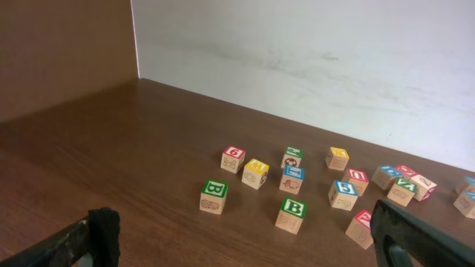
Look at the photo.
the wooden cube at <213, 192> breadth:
31mm.
